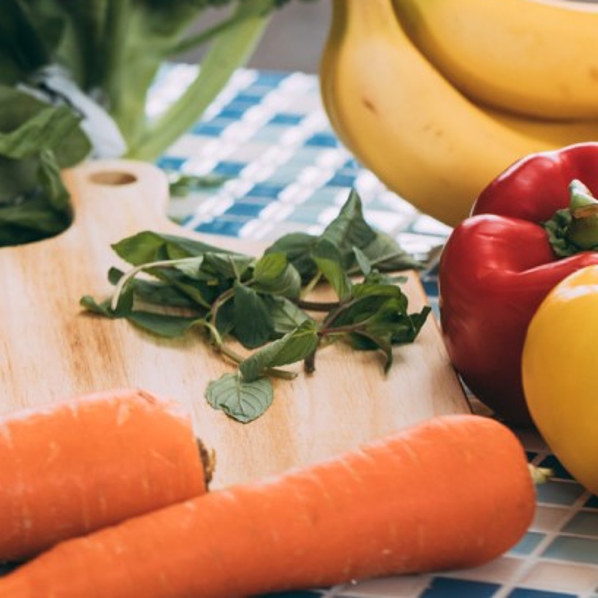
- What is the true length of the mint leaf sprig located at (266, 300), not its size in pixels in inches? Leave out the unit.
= 4.4
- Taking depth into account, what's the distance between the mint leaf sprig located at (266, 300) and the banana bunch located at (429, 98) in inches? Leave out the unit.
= 5.9
